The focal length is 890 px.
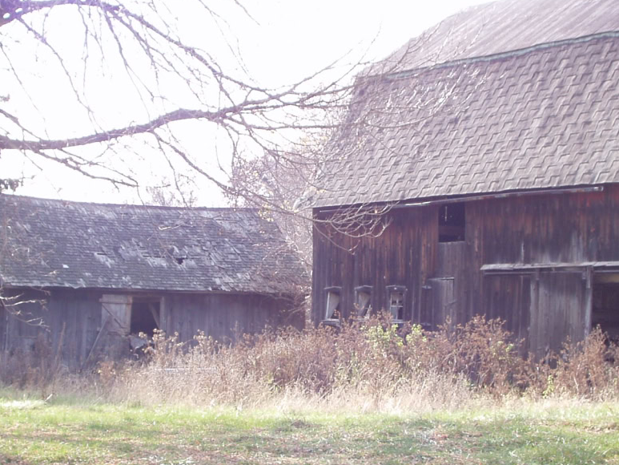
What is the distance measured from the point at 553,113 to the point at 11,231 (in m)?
10.8

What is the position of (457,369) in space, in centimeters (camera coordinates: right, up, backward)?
(253, -235, -1522)

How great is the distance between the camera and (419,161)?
19301 mm

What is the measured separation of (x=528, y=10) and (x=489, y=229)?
766cm

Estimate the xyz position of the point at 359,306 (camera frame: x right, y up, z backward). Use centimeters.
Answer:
(113, -169, -2025)

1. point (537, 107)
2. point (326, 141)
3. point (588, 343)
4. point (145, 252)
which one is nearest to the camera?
point (326, 141)

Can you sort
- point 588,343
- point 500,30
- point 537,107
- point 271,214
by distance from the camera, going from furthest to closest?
point 500,30
point 537,107
point 588,343
point 271,214

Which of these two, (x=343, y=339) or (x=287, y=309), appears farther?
(x=287, y=309)

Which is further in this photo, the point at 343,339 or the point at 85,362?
the point at 85,362

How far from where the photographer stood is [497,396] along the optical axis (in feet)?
46.3

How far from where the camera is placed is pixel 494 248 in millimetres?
18034

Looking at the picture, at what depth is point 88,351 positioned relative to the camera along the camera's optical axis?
83.2ft

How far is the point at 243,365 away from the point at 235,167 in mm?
7039

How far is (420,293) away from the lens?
1923 centimetres

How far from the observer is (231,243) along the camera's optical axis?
29.4 meters

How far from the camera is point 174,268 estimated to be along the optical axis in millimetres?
27185

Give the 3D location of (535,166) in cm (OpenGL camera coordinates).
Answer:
(433, 127, -1714)

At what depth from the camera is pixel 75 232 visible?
27.3 meters

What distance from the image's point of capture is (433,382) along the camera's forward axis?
1341cm

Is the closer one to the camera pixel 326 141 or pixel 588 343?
pixel 326 141

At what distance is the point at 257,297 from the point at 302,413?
16220 mm

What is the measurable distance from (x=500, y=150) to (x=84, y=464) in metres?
12.1

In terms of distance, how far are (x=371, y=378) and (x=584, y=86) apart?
8.05 m
